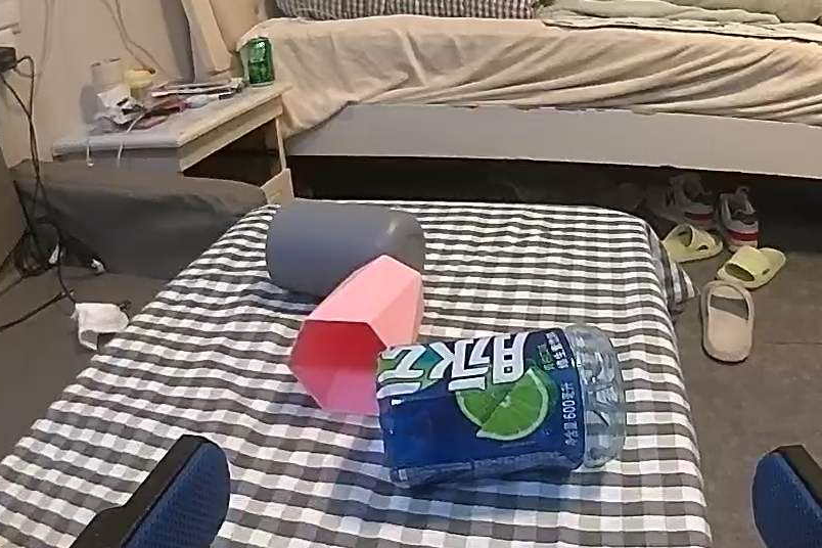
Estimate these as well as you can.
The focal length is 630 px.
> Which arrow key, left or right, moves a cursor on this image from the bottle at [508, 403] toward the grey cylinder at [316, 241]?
left
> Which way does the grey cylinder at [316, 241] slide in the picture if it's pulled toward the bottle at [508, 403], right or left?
right
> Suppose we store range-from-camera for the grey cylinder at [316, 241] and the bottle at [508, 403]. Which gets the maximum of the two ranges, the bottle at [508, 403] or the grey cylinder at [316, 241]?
the grey cylinder
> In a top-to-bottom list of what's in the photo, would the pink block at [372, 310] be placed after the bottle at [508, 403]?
no
